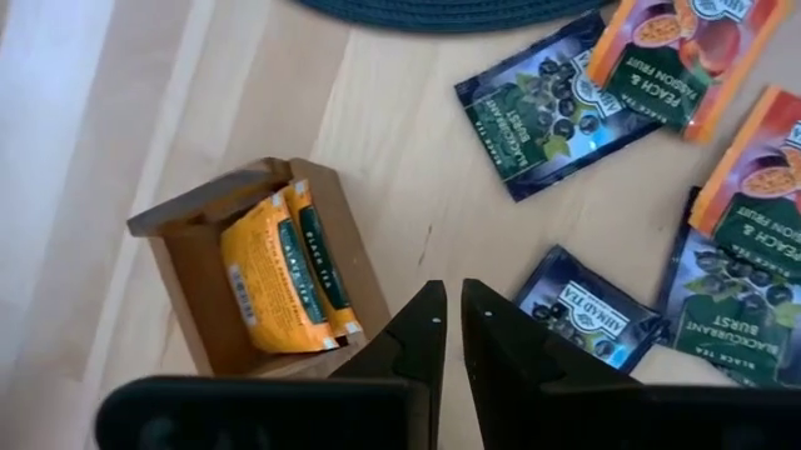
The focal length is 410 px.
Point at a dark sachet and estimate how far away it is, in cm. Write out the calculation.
Location: (591, 313)
Endpoints: (533, 273), (646, 350)
Apparent size = √((646 - 533)² + (350 - 273)²) = 137 px
Actual size ≈ 6.4 cm
Distance = focal length × actual size / apparent size = 410 × 6.4 / 137 = 19.2 cm
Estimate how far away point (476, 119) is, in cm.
20.0
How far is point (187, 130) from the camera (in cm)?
22.4
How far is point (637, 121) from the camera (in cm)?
18.8
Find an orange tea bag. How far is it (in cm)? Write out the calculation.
Location: (270, 279)
Endpoints: (248, 213), (297, 352)
Apparent size = √((297 - 248)² + (352 - 213)²) = 147 px
Actual size ≈ 6.4 cm
Distance = focal length × actual size / apparent size = 410 × 6.4 / 147 = 17.9 cm
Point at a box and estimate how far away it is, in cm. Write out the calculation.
Location: (182, 225)
Endpoints: (178, 320), (360, 235)
Apparent size = √((360 - 178)² + (320 - 235)²) = 201 px
Actual size ≈ 8.9 cm
Distance = focal length × actual size / apparent size = 410 × 8.9 / 201 = 18.2 cm
